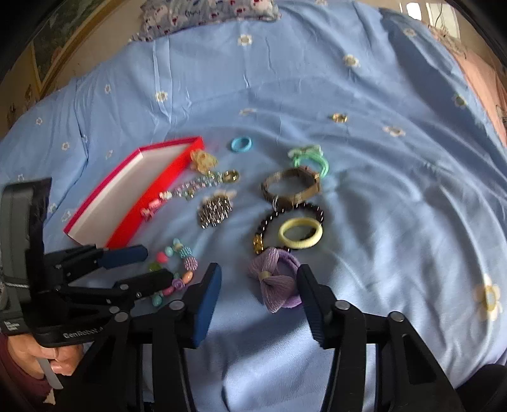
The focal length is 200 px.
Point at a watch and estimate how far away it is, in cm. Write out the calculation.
Location: (310, 177)
Edges: (263, 196), (319, 178)
Span in pixels = sqrt((319 - 263)**2 + (196 - 178)**2) = 59 px
True span ~ 6.2 cm
Distance = focal length * true span / span in pixels = 200 * 6.2 / 59 = 21.0 cm
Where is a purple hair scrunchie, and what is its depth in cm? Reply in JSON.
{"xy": [279, 289], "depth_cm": 11.2}
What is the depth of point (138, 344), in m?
0.059
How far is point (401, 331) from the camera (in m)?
0.053
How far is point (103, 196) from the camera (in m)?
0.335
